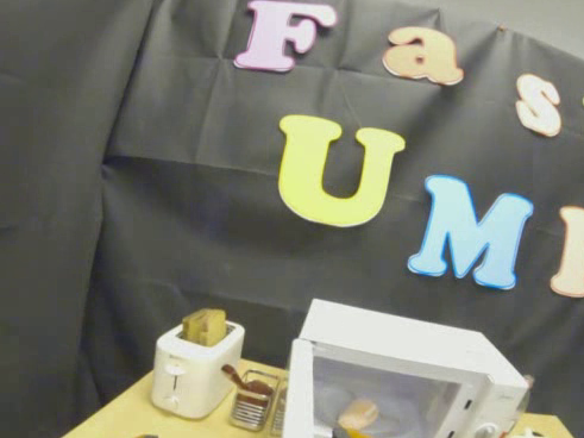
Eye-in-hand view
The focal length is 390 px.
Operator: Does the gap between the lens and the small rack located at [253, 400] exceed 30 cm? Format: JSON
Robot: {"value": true}
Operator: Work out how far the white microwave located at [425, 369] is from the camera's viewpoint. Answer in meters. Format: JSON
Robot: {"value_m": 0.571}
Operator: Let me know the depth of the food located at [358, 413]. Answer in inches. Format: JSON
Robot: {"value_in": 27.1}
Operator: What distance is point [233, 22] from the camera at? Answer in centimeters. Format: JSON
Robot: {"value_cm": 114.0}
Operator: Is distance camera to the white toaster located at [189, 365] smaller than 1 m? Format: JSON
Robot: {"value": true}
